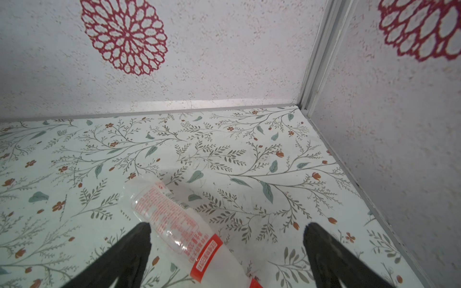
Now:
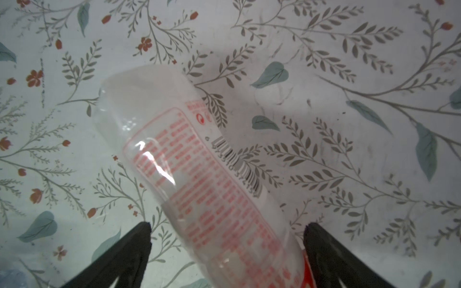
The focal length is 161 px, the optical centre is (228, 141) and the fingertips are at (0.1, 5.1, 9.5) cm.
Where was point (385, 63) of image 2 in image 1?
[242, 162]
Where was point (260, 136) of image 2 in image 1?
[193, 203]
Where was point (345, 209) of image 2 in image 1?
[239, 227]
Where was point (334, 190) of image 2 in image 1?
[232, 220]
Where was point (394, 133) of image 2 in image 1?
[252, 187]
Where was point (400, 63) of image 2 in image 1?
[247, 161]
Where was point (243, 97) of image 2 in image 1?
[183, 188]
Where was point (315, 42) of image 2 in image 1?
[213, 160]
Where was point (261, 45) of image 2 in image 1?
[190, 165]
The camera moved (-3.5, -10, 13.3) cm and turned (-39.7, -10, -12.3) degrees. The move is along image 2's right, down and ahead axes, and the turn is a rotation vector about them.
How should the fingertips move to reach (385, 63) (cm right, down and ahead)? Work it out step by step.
Match in image 1: (242, 162)
Lens distortion: small
With the camera's turn undone = (242, 162) rotated by (39.7, 10, 12.3) degrees = (285, 46)
Shift in x = 285 − 385 = -100 px
Pixels from centre = 285 − 228 = 57 px
Depth = (focal length × move right − pixels from centre × move ahead) ÷ shift = (161 × (-3.5) − 57 × 13.3) ÷ (-100) = (-563.5 − 758.1) ÷ (-100) = -1321.6 ÷ (-100) = 13.2 cm
Right of the camera ≈ 12.9 cm
Down from the camera ≈ -6.0 cm
Offset = (right, down, depth) − fingertips = (12.9, -6.0, 13.2) − (0.1, 5.1, 9.5) = (12.8, -11.1, 3.7) cm
Is that point where the fingertips would close? no
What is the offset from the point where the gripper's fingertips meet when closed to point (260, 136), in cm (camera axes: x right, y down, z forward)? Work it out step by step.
Match in image 1: (193, 203)
Lens distortion: small, but non-square pixels can throw off triangulation
Estimated depth ≈ 13.3 cm
Right of the camera = (x − centre x) × depth ÷ focal length = (260 − 228) × 13.3 ÷ 161 = 2.6 cm
Down from the camera = (y − centre y) × depth ÷ focal length = (136 − 141) × 13.3 ÷ 161 = -0.4 cm
Offset = (right, down, depth) − fingertips = (2.6, -0.4, 13.3) − (0.1, 5.1, 9.5) = (2.5, -5.5, 3.8) cm
Is that point where the fingertips would close? no
